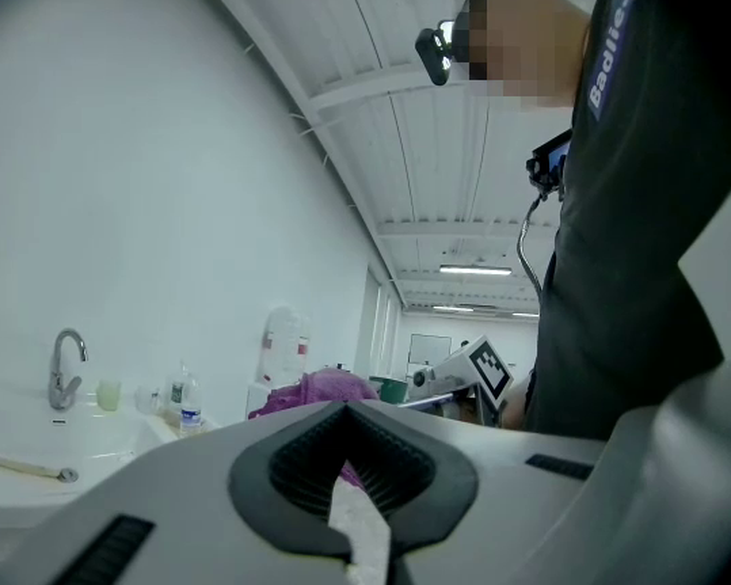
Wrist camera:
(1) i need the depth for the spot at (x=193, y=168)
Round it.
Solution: 0.7 m
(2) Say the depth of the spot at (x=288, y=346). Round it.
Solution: 1.1 m
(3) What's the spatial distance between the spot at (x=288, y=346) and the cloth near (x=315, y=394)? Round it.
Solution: 1.1 m
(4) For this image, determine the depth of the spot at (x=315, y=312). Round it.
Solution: 1.8 m
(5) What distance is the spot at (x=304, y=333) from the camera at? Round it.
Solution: 1.2 m
